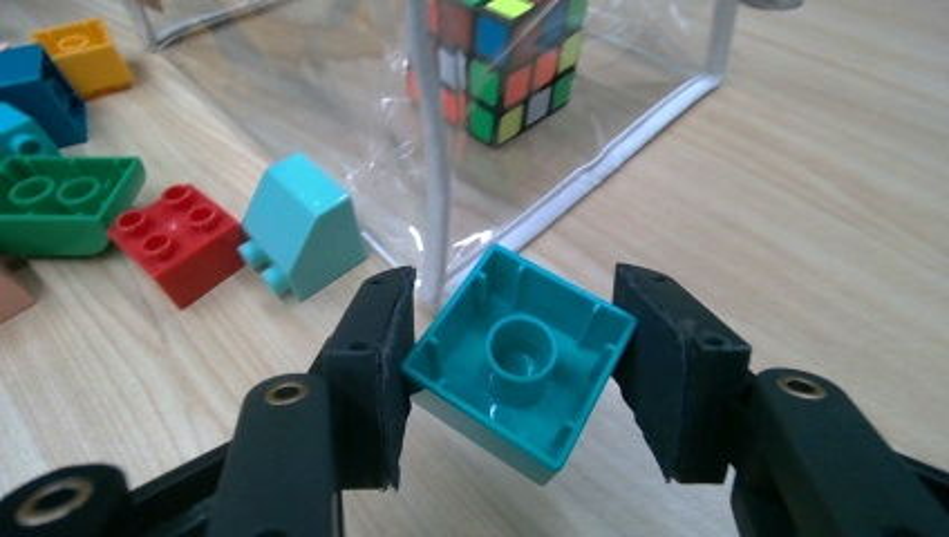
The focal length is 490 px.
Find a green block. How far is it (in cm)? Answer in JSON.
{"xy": [61, 202], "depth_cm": 16.5}
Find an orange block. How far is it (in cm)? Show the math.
Position in the image: (86, 54)
Edge pixels: (61, 71), (113, 41)
Size in pixels = √((113 − 61)² + (71 − 41)²) = 60 px
Actual size ≈ 2.7 cm
Depth = focal length × actual size ÷ size in pixels = 490 × 2.7 ÷ 60 = 22.1 cm
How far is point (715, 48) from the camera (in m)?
0.238
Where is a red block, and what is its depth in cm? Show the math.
Position in the image: (177, 240)
Edge pixels: (151, 206), (222, 280)
Size in pixels = √((222 − 151)² + (280 − 206)²) = 103 px
Actual size ≈ 3.5 cm
Depth = focal length × actual size ÷ size in pixels = 490 × 3.5 ÷ 103 = 16.7 cm
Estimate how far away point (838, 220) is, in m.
0.194
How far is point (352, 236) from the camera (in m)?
0.166
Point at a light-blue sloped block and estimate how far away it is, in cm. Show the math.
Position in the image: (303, 224)
Edge pixels: (261, 175), (332, 281)
Size in pixels = √((332 − 261)² + (281 − 175)²) = 128 px
Actual size ≈ 4.2 cm
Depth = focal length × actual size ÷ size in pixels = 490 × 4.2 ÷ 128 = 16.1 cm
